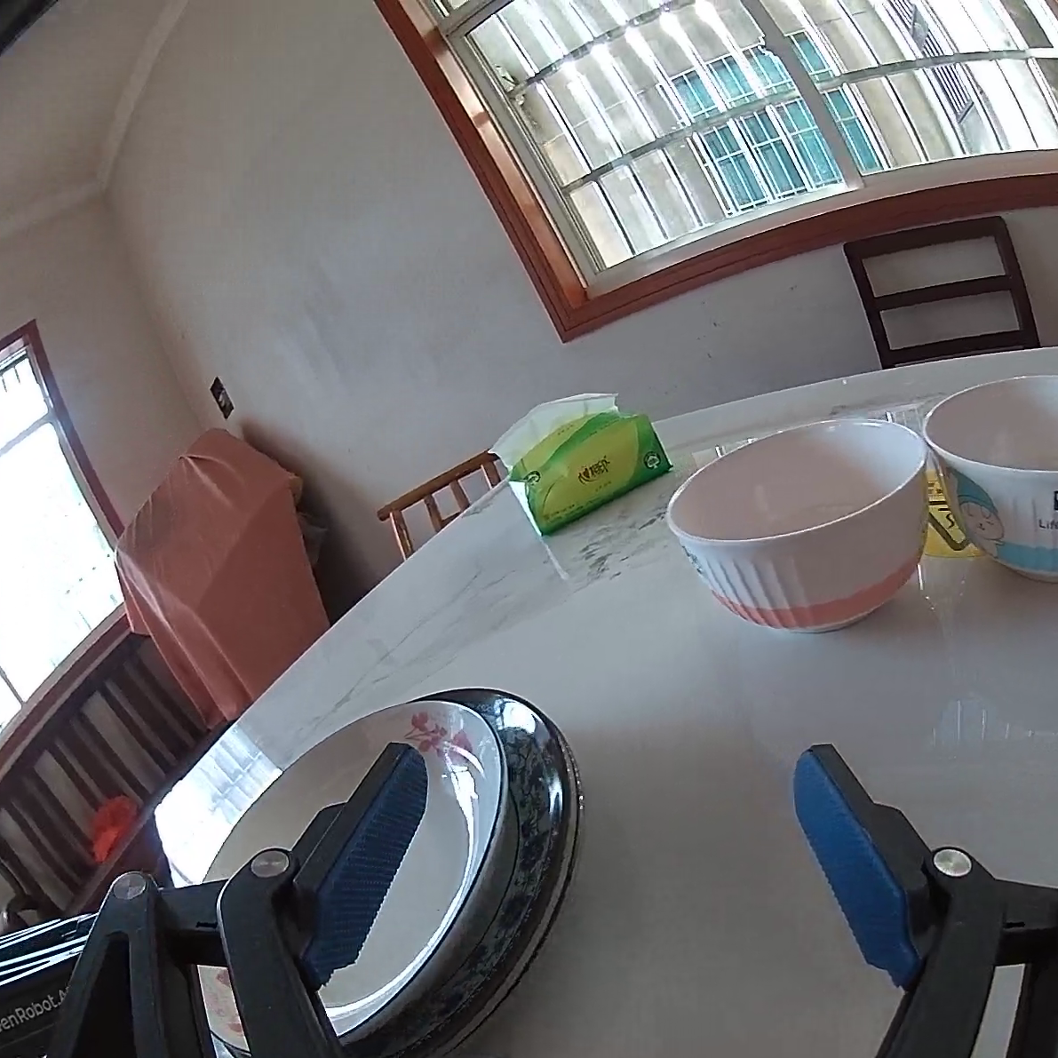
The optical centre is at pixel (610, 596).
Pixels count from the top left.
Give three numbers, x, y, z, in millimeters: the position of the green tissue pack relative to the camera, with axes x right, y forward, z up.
(-28, 458, 128)
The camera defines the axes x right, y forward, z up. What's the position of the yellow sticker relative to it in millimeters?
(169, 236, 35)
